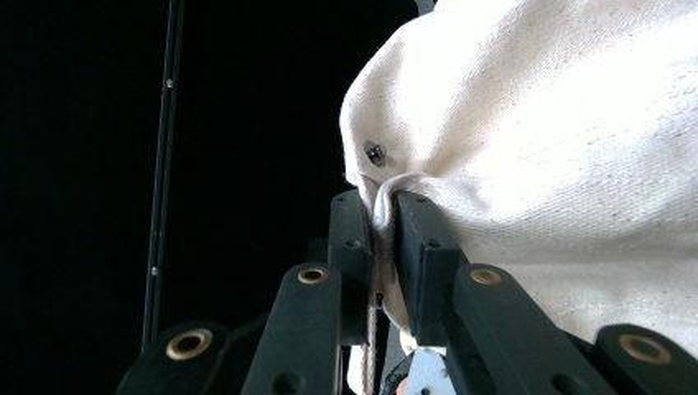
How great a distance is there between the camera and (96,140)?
37.38 inches

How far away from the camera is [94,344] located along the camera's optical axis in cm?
99.5

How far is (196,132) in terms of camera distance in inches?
41.61

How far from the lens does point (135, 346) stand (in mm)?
1036

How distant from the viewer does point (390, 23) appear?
1330 millimetres

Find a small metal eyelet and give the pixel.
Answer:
(376, 153)

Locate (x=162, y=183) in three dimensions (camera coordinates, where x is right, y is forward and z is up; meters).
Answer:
(-0.534, 1.023, 0.039)

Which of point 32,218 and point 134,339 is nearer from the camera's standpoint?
point 32,218

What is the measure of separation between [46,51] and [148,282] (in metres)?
0.650

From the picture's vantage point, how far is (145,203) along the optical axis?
39.86 inches

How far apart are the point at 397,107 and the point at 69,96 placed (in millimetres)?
1100

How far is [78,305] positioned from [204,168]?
0.501 m

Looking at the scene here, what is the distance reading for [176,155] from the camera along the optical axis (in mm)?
1038

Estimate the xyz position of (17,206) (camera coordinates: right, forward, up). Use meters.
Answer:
(-0.835, 0.896, -0.024)

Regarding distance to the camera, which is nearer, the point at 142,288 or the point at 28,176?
the point at 28,176

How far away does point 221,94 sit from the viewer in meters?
1.080

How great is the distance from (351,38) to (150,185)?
81.6 cm
